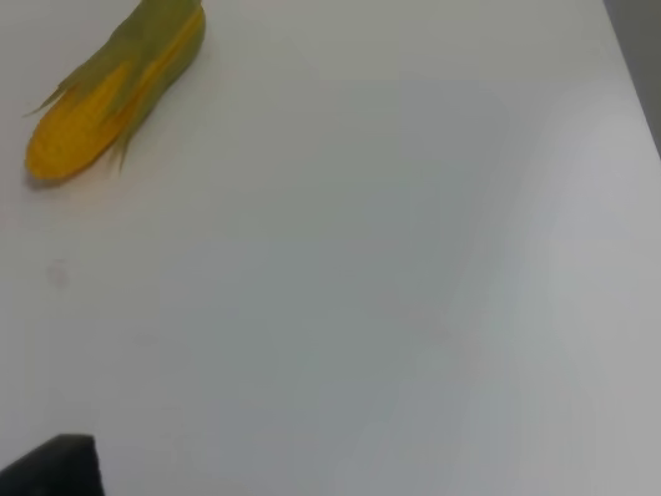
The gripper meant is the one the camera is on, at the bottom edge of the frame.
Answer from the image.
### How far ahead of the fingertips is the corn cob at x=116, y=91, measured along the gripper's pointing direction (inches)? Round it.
Roughly 16 inches ahead of the tips.

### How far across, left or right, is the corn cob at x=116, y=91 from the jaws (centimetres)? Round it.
I'd say 17 centimetres left.

